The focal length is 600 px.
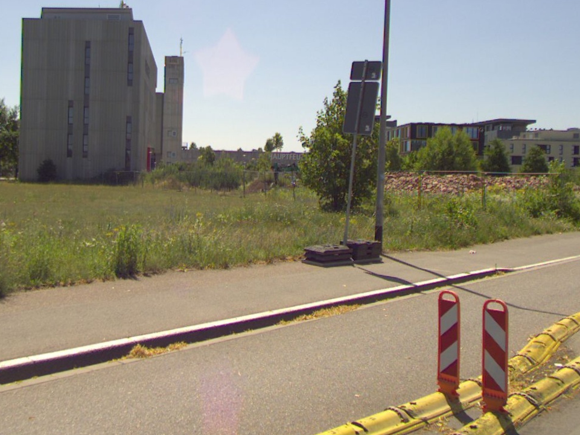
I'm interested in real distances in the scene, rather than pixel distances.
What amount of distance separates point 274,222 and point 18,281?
1116 cm

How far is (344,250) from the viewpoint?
10.8 metres

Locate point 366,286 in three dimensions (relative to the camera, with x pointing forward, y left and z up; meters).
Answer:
(8.68, -1.01, -0.91)

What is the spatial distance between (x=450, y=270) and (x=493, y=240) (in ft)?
22.7

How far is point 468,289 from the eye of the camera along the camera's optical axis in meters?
9.37

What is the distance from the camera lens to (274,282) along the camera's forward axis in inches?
332

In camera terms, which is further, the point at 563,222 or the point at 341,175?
the point at 341,175

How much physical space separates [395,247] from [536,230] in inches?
328

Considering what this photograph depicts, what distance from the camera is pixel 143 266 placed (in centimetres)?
843

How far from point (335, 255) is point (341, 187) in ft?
47.7

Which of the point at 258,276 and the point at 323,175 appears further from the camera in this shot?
the point at 323,175

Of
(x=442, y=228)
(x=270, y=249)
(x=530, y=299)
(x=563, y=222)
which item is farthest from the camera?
(x=563, y=222)

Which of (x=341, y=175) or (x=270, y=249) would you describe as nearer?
(x=270, y=249)

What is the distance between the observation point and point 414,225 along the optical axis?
15946 millimetres

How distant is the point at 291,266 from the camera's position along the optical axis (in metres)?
9.84

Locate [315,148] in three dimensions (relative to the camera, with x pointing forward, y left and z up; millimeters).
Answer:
(24857, -974, 2691)

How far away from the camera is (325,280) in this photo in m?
8.81

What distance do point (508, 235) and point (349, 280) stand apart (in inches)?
408

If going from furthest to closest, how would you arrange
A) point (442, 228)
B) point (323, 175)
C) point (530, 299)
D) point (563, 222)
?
point (323, 175) > point (563, 222) > point (442, 228) > point (530, 299)

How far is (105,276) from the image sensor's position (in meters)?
7.73

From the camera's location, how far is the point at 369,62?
1094 centimetres

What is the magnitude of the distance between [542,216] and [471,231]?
855 cm

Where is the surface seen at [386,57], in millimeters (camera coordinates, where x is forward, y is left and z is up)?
(12642, -1915, 3144)
